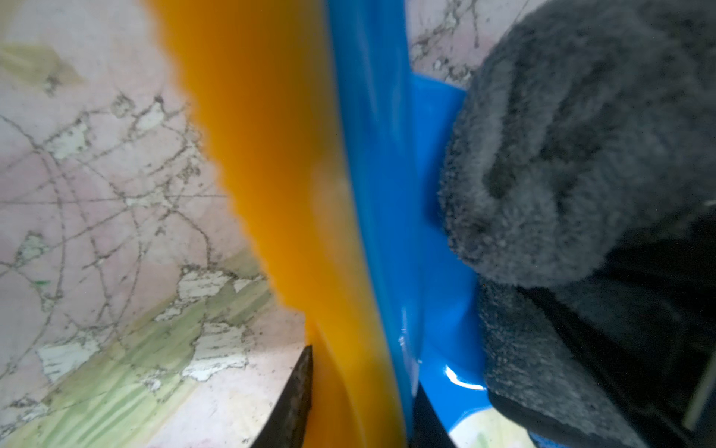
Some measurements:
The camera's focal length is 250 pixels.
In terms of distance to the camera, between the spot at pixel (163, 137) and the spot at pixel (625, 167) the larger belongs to the spot at pixel (163, 137).
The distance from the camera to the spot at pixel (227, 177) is 9.6 cm.
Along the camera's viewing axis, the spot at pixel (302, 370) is 8.1 cm out.
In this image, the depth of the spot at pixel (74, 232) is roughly 8.8 cm.
